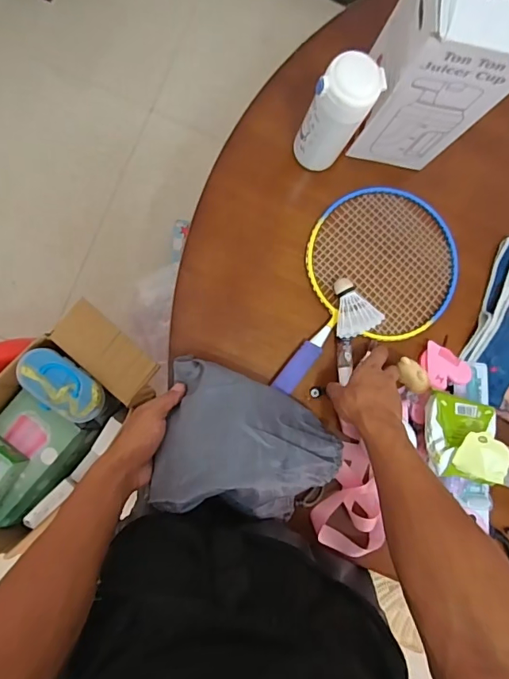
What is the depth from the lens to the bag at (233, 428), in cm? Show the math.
Edges: (156, 452), (342, 452)
True size across the view ≈ 22.3 cm
Apparent size = 342 - 156 = 186 px
Focal length ≈ 460 px
Depth = focal length × true size / apparent size = 460 × 22.3 / 186 = 55.2 cm
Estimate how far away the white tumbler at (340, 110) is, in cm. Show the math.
Edges: (372, 58), (297, 162)
True size across the view ≈ 16.3 cm
Apparent size = √((372 - 297)² + (162 - 58)²) = 128 px
Depth = focal length × true size / apparent size = 460 × 16.3 / 128 = 58.6 cm
